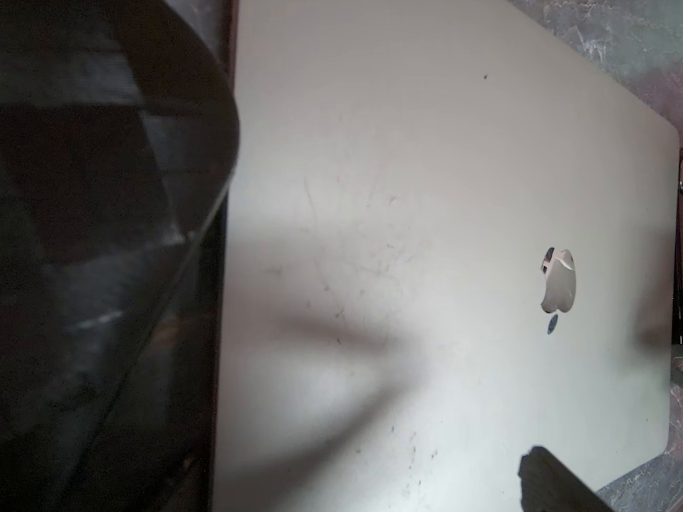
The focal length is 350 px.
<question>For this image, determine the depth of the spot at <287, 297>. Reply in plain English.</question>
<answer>Judging by eye, the spot at <287, 297> is 3.9 in from the camera.</answer>
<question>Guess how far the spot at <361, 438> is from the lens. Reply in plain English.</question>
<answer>The image puts the spot at <361, 438> at a depth of 4.3 in.</answer>
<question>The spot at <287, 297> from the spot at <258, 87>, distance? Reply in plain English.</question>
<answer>The estimated distance from the spot at <258, 87> to the spot at <287, 297> is 2.0 in.</answer>
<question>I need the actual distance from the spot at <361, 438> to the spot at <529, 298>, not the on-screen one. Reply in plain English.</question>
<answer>The spot at <361, 438> and the spot at <529, 298> sit about 3.7 in from each other.</answer>
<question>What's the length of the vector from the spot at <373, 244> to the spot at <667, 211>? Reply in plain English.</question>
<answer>The straight-line distance between the spot at <373, 244> and the spot at <667, 211> is 9.9 in.</answer>
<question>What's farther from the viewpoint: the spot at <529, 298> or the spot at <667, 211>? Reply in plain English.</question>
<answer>Between the spot at <667, 211> and the spot at <529, 298>, the one that lies farther from the camera is the spot at <667, 211>.</answer>
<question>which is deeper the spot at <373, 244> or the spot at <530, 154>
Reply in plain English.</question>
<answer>Looking at the spot at <373, 244> and the spot at <530, 154>, the one further back is the spot at <530, 154>.</answer>
